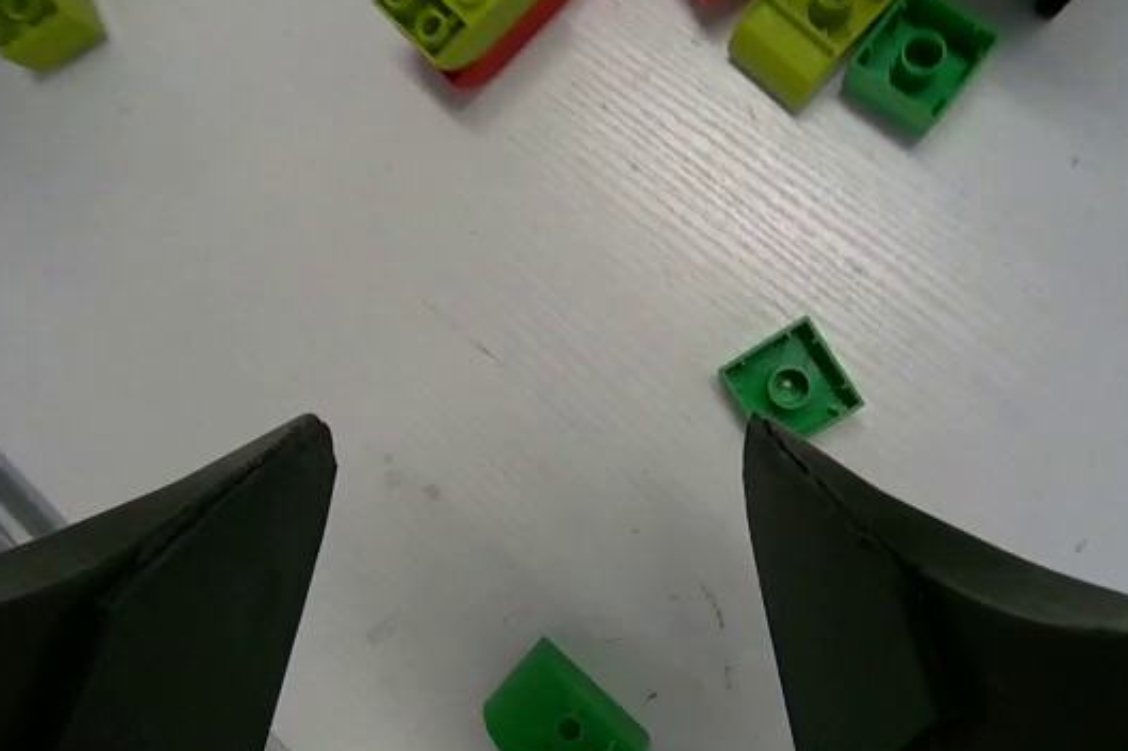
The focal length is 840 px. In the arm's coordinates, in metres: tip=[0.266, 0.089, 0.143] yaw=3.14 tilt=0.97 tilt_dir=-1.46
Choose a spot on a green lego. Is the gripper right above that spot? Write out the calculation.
Green lego: pixel (555, 724)
Going straight down, the gripper lands at: (619, 421)
Offset right in the image ≈ -0.018 m
Offset up in the image ≈ -0.094 m
Image right, in the arm's axes = (cos(yaw), sin(yaw)) = (cos(3.14), sin(3.14)) = (-1.000, 0.002)
Image up, in the arm's axes = (-sin(yaw), cos(yaw)) = (-0.002, -1.000)
Move = offset right × image right + offset up × image up = -0.018 × (-1.000, 0.002) + (-0.094) × (-0.002, -1.000) = (0.018, 0.094) m
Target = tip + move = (0.266, 0.089) + (0.018, 0.094) = (0.284, 0.183) m
Length of the move = √(0.018² + 0.094²) = 0.096 m
Lined up (within 0.02 m)? 0.096 ≥ 0.02, so no
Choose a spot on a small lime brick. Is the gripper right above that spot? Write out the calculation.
Small lime brick: pixel (39, 9)
Going straight down, the gripper lands at: (619, 421)
Offset right in the image ≈ -0.214 m
Offset up in the image ≈ 0.151 m
Image right, in the arm's axes = (cos(yaw), sin(yaw)) = (cos(3.14), sin(3.14)) = (-1.000, 0.002)
Image up, in the arm's axes = (-sin(yaw), cos(yaw)) = (-0.002, -1.000)
Move = offset right × image right + offset up × image up = -0.214 × (-1.000, 0.002) + 0.151 × (-0.002, -1.000) = (0.214, -0.151) m
Target = tip + move = (0.266, 0.089) + (0.214, -0.151) = (0.480, -0.062) m
Length of the move = √(0.214² + (-0.151)²) = 0.262 m
Lined up (within 0.02 m)? 0.262 ≥ 0.02, so no
